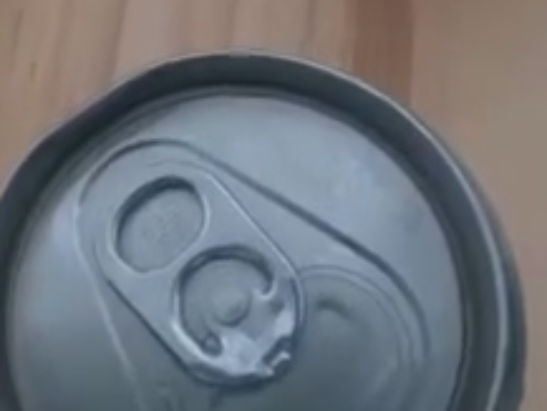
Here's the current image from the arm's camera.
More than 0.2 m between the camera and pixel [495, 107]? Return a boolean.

True

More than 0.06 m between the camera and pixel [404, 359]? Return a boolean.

True

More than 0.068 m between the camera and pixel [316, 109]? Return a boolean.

True

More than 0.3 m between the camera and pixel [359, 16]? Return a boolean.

True

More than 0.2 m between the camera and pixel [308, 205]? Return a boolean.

False

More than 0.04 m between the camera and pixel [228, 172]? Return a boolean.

True

